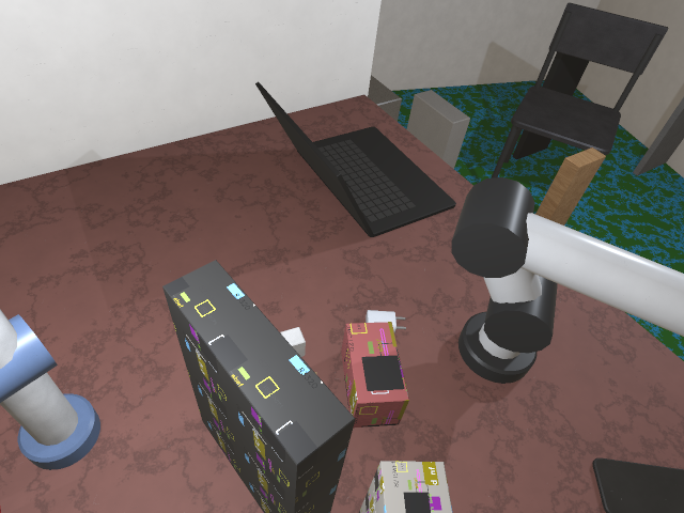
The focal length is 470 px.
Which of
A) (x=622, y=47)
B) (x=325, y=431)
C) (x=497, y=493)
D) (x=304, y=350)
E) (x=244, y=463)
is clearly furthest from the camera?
(x=622, y=47)

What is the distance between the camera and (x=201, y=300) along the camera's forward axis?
0.424m

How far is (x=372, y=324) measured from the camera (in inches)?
27.29

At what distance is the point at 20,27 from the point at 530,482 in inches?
41.70

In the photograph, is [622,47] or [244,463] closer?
[244,463]

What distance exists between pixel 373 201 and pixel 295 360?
2.067 feet

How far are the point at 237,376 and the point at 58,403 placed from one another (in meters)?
0.311

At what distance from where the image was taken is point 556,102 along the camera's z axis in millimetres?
2326

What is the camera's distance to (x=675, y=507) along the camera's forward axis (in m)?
0.629

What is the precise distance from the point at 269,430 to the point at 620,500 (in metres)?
0.532

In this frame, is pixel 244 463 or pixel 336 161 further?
pixel 336 161

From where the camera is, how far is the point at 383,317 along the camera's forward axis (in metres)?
0.770

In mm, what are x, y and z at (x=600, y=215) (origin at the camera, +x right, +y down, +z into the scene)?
(1337, -214, 2499)

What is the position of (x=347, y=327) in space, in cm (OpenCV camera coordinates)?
(0.8, 10.3, 68.5)

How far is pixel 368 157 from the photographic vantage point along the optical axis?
42.72 inches

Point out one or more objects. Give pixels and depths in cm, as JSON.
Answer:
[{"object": "box", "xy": [373, 374], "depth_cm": 63.8}, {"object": "laptop", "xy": [368, 175], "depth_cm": 103.9}]

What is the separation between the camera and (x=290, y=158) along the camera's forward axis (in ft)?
3.531

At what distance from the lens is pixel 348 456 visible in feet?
2.093
